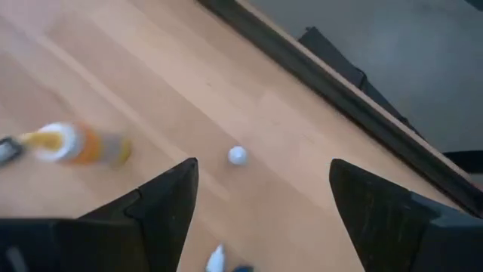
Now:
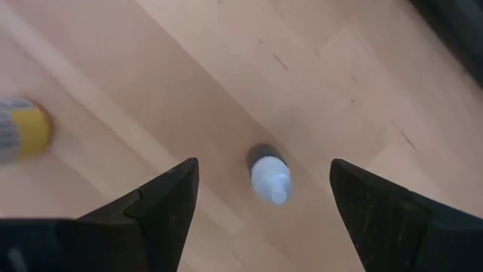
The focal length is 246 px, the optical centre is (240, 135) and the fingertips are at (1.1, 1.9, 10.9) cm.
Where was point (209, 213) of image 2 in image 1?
[209, 188]
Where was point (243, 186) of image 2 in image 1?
[228, 172]
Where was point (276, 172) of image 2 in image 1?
[245, 164]
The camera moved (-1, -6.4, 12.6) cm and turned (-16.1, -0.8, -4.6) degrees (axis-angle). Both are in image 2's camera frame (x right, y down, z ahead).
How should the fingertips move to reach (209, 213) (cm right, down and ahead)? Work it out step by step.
Match in image 1: (209, 188)
Lens distortion: small
Without the rotation = (209, 188) rotated by (16.1, 0.8, 4.6) degrees = (212, 116)
Parallax in y = 116 − 213 = -97 px
Pixels from centre = 116 − 135 = -19 px
Depth = (focal length × move down − pixels from centre × move ahead) / parallax = (246 × (-6.4) − (-19) × 12.6) / (-97) = (-1574.4 − (-239.4)) / (-97) = -1335 / (-97) = 13.8 cm
Right of the camera = (x − centre x) × depth / focal length = (209 − 240) × 13.8 / 246 = -1.7 cm
Down from the camera = (y − centre y) × depth / focal length = (213 − 135) × 13.8 / 246 = 4.4 cm
Offset = (right, down, depth) − fingertips = (-1.7, 4.4, 13.8) − (1.1, 1.9, 10.9) = (-2.8, 2.5, 2.9) cm
Between the fingers? no
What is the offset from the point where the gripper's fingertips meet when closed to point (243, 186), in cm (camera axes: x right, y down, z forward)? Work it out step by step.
Match in image 1: (228, 172)
Lens distortion: small
Without the rotation = (228, 172) rotated by (16.1, 0.8, 4.6) degrees = (231, 102)
Parallax in y = 102 − 186 = -84 px
Pixels from centre = 102 − 135 = -33 px
Depth = (focal length × move down − pixels from centre × move ahead) / parallax = (246 × (-6.4) − (-33) × 12.6) / (-84) = (-1574.4 − (-415.8)) / (-84) = -1158.6 / (-84) = 13.8 cm
Right of the camera = (x − centre x) × depth / focal length = (243 − 240) × 13.8 / 246 = 0.2 cm
Down from the camera = (y − centre y) × depth / focal length = (186 − 135) × 13.8 / 246 = 2.9 cm
Offset = (right, down, depth) − fingertips = (0.2, 2.9, 13.8) − (1.1, 1.9, 10.9) = (-0.9, 1.0, 2.9) cm
Between the fingers? no
